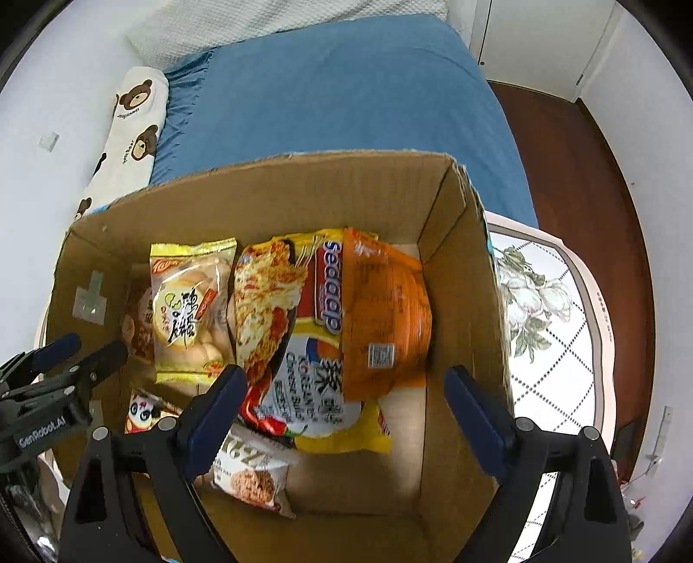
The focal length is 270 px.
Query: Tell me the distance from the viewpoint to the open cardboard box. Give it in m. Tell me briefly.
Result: It's about 0.154 m away.
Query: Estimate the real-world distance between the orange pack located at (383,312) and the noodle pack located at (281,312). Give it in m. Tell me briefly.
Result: The distance is about 0.067 m.
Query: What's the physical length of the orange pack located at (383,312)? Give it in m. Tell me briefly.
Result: About 0.102 m, I think.
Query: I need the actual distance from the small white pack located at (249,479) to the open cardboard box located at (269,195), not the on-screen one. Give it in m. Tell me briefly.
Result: 0.189 m or so.
